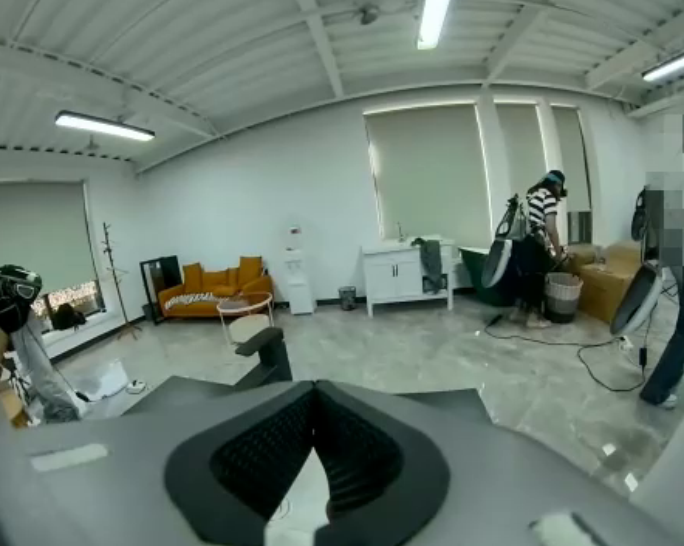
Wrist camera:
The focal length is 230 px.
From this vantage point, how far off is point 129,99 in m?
1.29
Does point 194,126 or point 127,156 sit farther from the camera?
point 127,156
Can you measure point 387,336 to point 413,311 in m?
0.59
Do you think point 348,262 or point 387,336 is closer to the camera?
point 387,336
